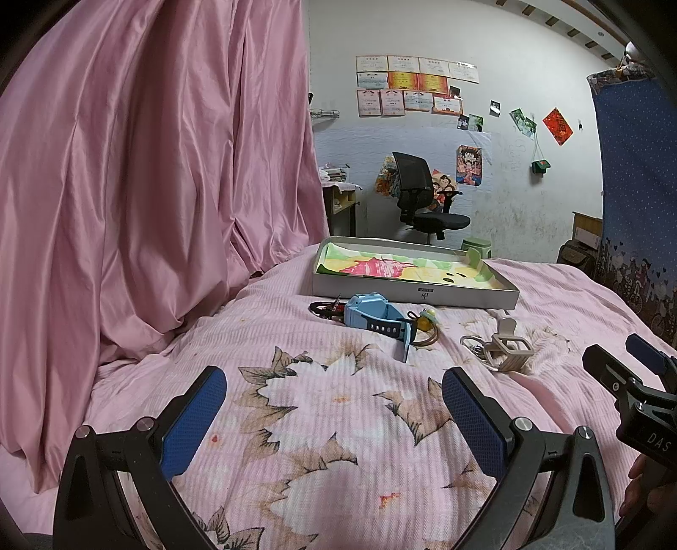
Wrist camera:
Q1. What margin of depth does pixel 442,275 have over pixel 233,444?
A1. 1 foot.

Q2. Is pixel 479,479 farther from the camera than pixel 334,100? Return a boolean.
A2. False

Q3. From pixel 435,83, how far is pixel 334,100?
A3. 3 feet.

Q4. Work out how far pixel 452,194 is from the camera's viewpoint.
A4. 6 feet.

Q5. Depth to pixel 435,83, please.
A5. 5 feet.

